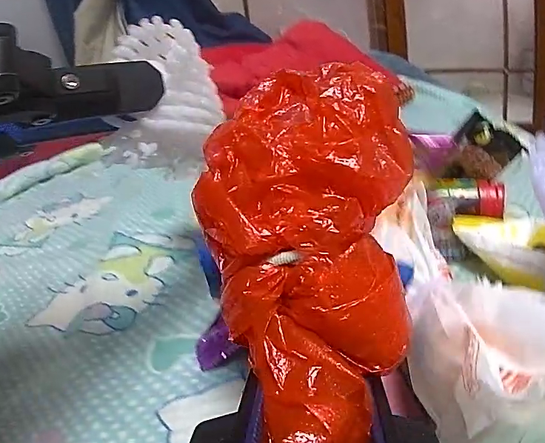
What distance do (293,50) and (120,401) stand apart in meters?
0.541

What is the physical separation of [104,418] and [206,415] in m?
0.054

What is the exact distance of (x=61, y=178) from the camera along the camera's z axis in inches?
22.35

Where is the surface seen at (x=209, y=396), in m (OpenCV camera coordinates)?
(-0.031, 0.083, 0.205)

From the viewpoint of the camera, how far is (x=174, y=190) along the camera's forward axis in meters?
0.446

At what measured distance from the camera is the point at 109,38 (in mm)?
1286

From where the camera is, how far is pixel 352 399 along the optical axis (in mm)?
91

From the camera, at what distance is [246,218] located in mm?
105

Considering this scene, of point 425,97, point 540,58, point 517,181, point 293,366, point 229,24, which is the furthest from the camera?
point 540,58

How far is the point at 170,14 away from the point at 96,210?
4.034 ft

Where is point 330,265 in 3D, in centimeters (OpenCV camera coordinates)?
(1.3, 1.0, 9.9)

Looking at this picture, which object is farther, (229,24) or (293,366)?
(229,24)

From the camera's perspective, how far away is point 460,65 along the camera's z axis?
1.864 m

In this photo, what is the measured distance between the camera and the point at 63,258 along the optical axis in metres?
0.363

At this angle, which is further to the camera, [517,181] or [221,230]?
[517,181]

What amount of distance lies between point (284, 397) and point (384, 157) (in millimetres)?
57

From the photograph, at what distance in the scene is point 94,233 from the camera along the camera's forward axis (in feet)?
1.294

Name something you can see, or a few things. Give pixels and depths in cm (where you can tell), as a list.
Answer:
- crumpled red plastic bag (311, 232): 10.1 cm
- white plastic bag (511, 372)
- foam net (178, 84)
